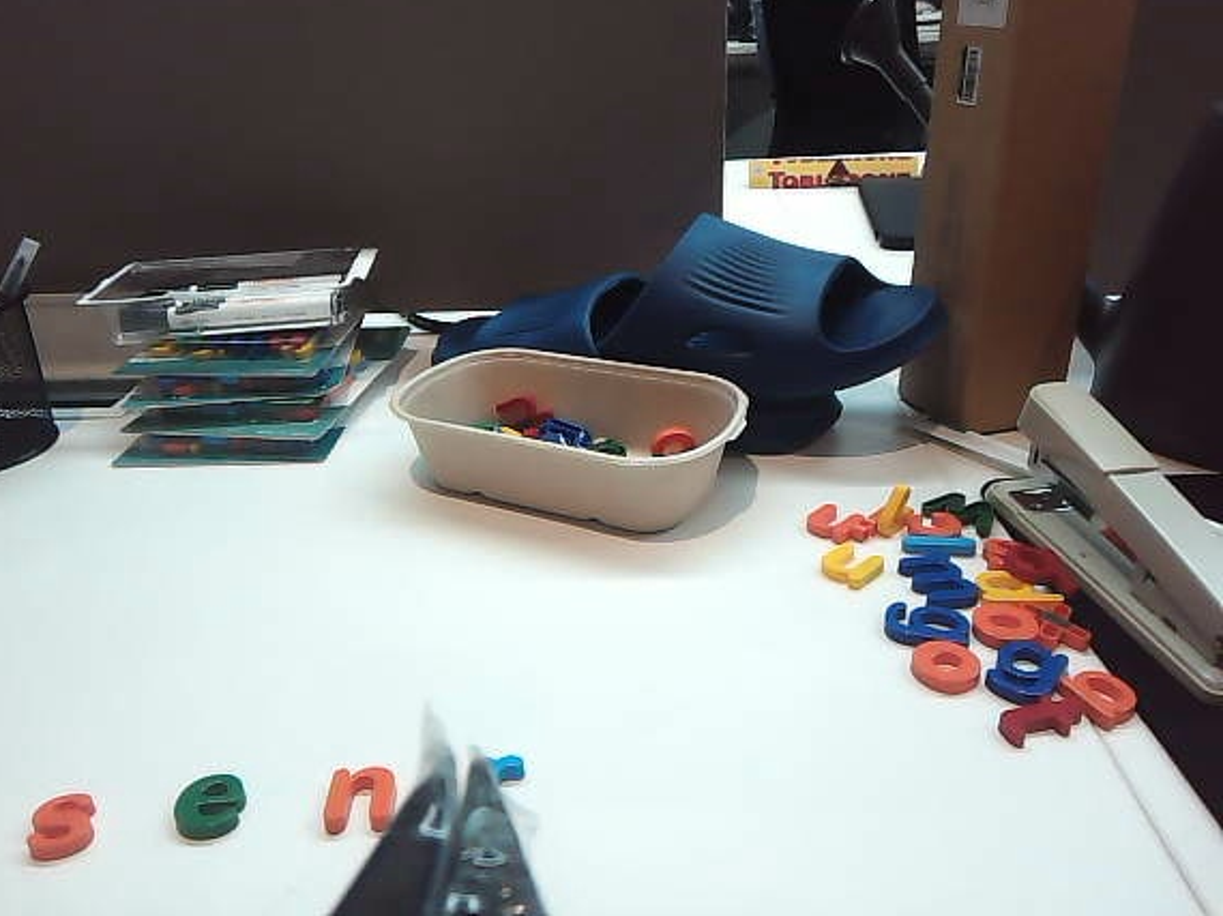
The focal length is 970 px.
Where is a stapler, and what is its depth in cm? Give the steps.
Position in the image: (1097, 503)
Endpoints: (1086, 591), (1177, 489)
Size in pixels = √((1177 − 1086)² + (591 − 489)²) = 137 px
Actual size ≈ 5.4 cm
Depth = focal length × actual size / size in pixels = 970 × 5.4 / 137 = 38.2 cm
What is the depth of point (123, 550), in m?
0.495
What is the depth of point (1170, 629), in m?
0.375
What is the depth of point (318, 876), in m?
0.304
